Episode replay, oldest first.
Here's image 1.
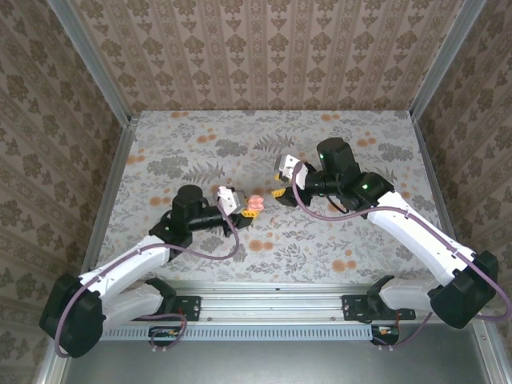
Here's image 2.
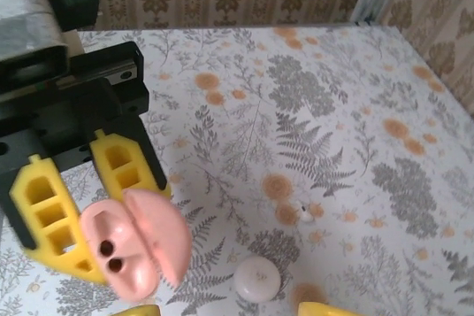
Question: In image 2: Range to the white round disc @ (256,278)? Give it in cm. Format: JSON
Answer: {"value_cm": 35.3}

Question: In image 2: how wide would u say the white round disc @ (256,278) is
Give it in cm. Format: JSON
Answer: {"value_cm": 4.9}

